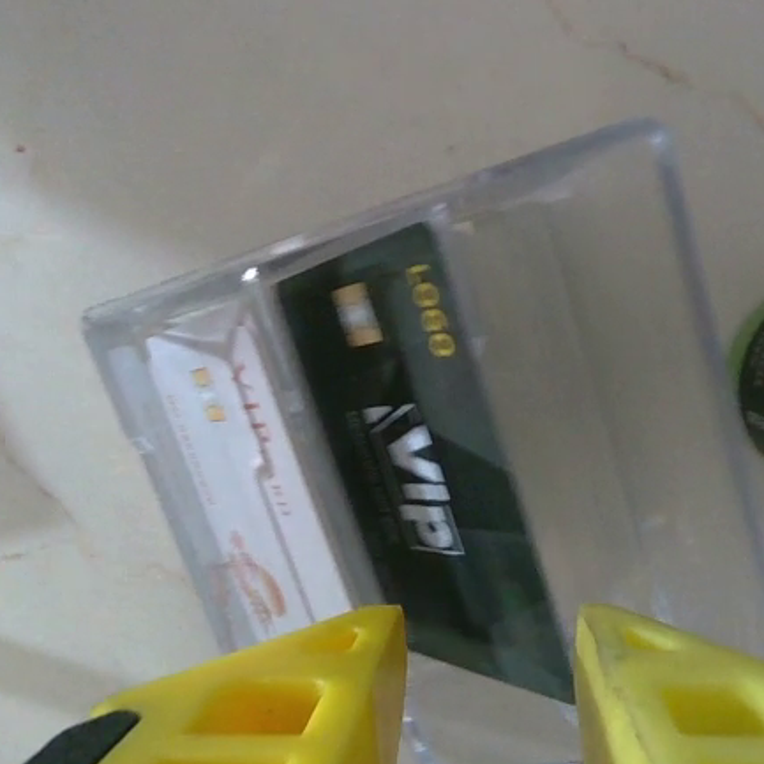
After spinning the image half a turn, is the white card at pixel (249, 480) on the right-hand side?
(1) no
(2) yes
2
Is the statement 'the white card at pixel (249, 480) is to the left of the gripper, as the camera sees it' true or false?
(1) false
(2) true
2
